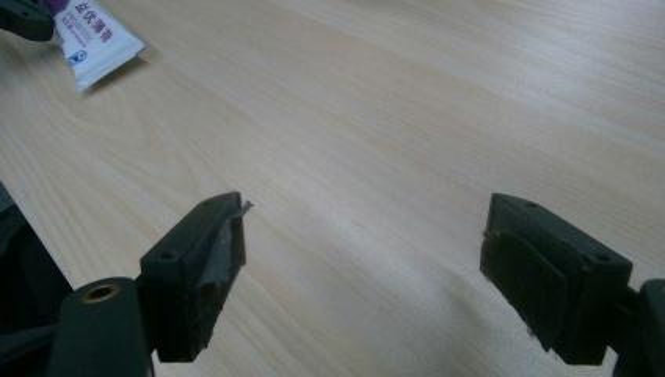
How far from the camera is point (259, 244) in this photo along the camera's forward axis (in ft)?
0.476

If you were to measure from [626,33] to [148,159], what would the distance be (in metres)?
0.256

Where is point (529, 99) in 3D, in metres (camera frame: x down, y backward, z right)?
(-0.042, -0.162, 0.095)

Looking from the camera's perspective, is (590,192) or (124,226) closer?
(590,192)

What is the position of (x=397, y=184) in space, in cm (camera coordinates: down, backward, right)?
(-0.2, -15.0, 2.9)

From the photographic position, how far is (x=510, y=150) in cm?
15.0

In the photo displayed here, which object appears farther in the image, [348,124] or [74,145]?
[74,145]

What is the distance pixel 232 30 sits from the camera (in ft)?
0.743

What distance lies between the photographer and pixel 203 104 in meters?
0.195

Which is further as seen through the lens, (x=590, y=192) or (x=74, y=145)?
(x=74, y=145)

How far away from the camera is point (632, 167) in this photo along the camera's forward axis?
13.7cm

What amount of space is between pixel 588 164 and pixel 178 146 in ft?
0.634

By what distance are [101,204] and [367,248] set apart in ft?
0.438

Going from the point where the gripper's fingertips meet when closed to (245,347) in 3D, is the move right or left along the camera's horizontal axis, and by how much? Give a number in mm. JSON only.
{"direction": "left", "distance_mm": 41}

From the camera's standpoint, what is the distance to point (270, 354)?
12.2 centimetres

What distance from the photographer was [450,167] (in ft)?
0.493

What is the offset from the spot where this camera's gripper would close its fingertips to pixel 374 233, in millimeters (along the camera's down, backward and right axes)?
(12, -28, 8)

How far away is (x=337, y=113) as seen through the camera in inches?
6.93

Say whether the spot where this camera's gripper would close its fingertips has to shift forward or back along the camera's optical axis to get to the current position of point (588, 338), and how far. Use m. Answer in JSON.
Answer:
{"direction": "back", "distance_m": 0.049}

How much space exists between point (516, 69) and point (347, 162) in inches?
3.95

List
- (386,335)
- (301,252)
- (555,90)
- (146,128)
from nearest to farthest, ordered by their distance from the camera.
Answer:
(386,335)
(301,252)
(555,90)
(146,128)

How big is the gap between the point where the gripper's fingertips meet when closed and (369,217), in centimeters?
3.3

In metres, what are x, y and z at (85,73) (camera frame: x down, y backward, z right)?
(-0.073, -0.215, -0.157)

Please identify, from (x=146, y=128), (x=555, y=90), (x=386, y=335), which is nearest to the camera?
(x=386, y=335)

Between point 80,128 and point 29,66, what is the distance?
0.092 meters

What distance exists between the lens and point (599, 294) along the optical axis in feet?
0.201

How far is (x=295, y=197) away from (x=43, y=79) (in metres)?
0.209
